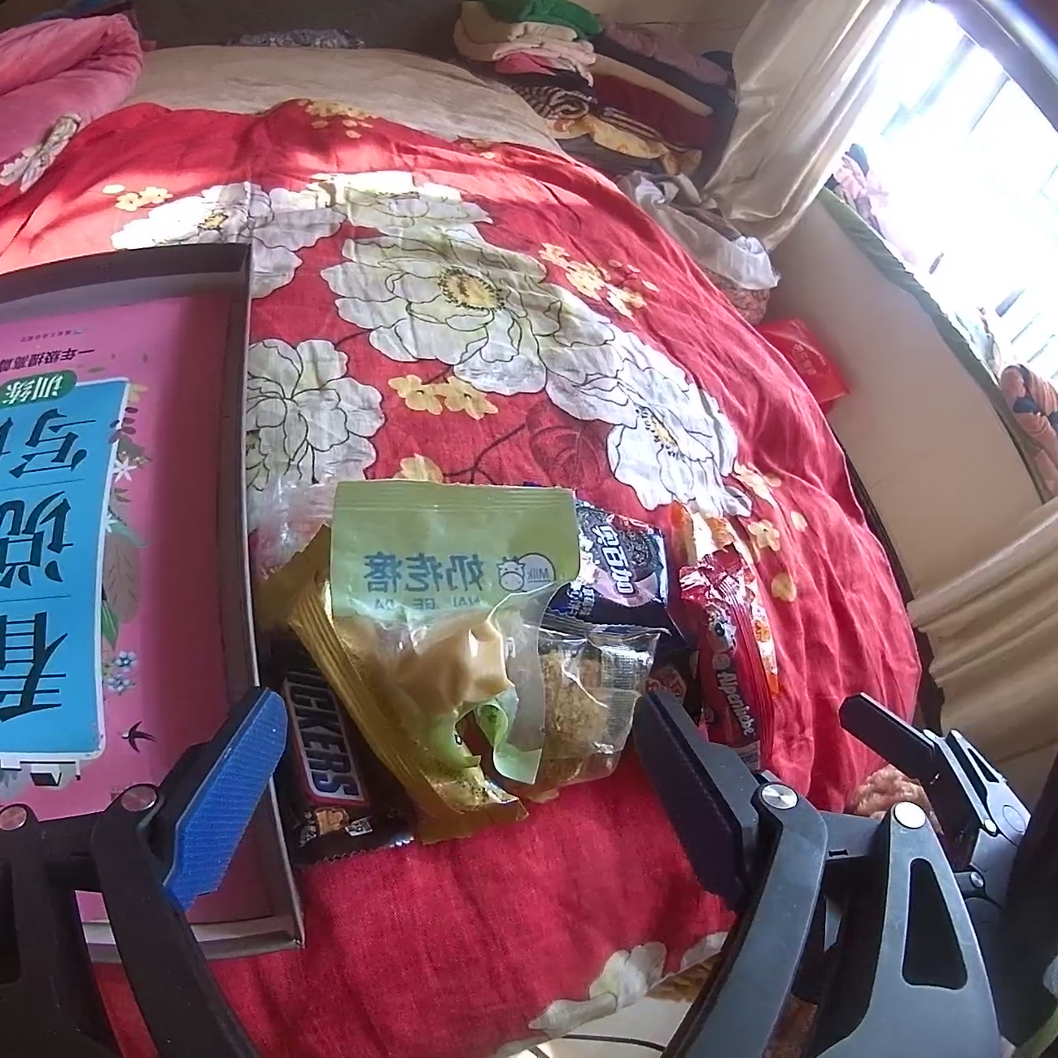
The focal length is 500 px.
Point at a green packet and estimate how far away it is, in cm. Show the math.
Pixel: (444, 578)
Opposite edges: (443, 770), (458, 485)
Apparent size = sqrt((458 - 443)^2 + (770 - 485)^2) = 285 px
Real size: about 8.6 cm
Depth = focal length * real size / apparent size = 500 * 8.6 / 285 = 15.1 cm
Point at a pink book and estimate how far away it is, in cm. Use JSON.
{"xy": [33, 582], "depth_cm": 13.7}
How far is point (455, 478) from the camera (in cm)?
21.0
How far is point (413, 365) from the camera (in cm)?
23.9
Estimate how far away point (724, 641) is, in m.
0.17
